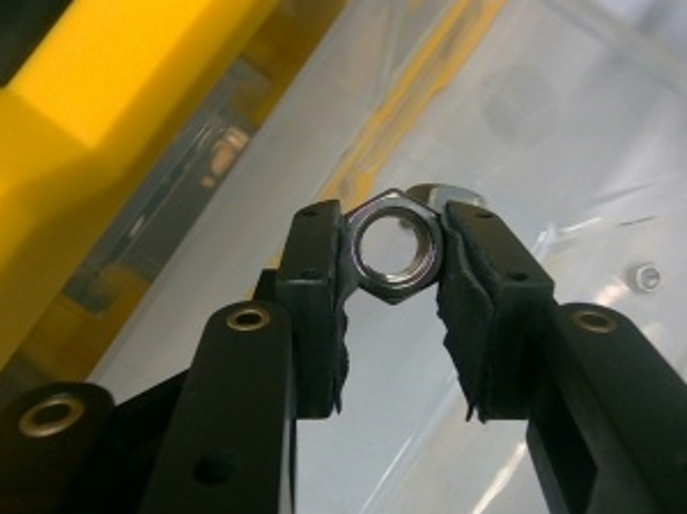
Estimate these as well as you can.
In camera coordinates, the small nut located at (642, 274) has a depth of 36.3 centimeters.
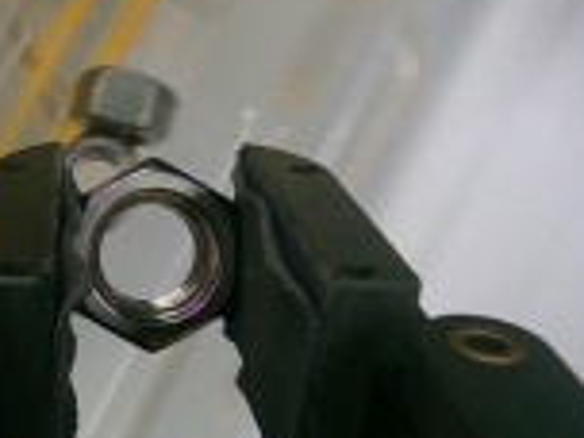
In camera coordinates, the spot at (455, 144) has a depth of 44.3 centimeters.
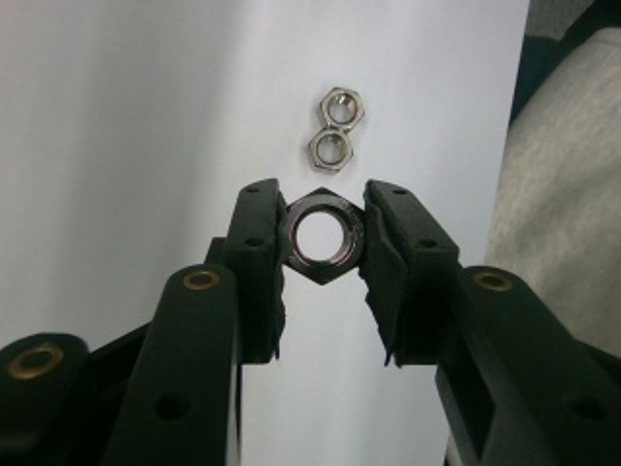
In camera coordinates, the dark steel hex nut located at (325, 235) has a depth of 22.3 centimeters.
